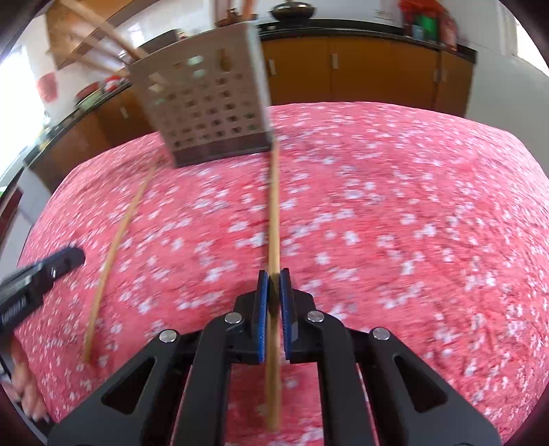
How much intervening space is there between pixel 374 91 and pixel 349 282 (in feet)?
4.718

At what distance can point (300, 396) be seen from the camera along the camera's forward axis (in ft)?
0.272

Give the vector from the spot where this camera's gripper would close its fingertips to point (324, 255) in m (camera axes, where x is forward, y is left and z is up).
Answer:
(0.005, -0.031, 0.015)

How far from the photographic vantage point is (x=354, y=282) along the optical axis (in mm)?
119

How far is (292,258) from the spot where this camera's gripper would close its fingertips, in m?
0.019

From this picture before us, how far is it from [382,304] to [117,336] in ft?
0.616

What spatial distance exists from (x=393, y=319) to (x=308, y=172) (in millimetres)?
141

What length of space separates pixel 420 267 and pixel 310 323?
9.6 centimetres

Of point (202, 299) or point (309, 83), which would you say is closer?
point (202, 299)

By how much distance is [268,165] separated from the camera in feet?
0.668

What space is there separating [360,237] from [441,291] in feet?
0.233

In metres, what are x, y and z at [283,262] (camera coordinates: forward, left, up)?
(0.136, -0.006, -0.026)

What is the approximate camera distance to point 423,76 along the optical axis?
88.0cm

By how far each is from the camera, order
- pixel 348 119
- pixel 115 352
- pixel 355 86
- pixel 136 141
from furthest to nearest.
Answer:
pixel 355 86
pixel 136 141
pixel 348 119
pixel 115 352

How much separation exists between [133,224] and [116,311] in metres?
0.092

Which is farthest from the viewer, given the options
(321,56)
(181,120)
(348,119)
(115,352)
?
(321,56)

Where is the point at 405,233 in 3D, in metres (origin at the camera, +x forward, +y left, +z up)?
(0.133, -0.096, -0.008)

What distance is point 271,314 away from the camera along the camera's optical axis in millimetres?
108

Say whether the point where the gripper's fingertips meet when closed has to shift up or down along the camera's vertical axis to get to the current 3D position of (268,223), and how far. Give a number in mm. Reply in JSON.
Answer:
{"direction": "up", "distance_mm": 36}

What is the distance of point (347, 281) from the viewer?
12.1 centimetres

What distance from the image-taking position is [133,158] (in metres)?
0.285

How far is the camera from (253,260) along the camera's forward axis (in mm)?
140

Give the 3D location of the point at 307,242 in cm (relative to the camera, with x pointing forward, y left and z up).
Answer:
(14.3, -2.3, -1.4)

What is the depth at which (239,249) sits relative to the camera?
14.6cm

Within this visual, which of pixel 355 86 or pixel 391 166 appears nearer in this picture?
pixel 391 166

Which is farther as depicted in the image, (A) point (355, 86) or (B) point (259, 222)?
(A) point (355, 86)

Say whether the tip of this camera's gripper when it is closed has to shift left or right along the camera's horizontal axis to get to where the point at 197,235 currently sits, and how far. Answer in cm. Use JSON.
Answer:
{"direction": "left", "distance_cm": 6.2}
